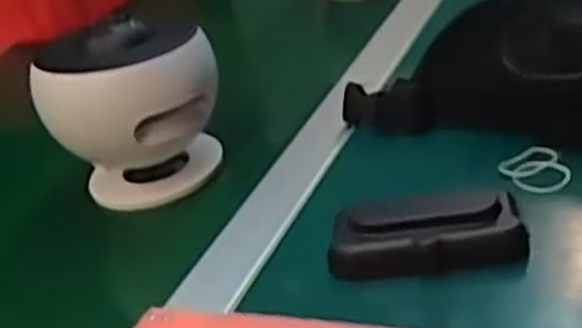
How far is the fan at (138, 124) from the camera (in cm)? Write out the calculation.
Edge pixels: (125, 15), (125, 210)
True span ~ 13.5 cm
Apparent span = 210 - 15 = 195 px
Focal length ~ 830 px
Distance = focal length * true span / apparent span = 830 * 13.5 / 195 = 57.5 cm
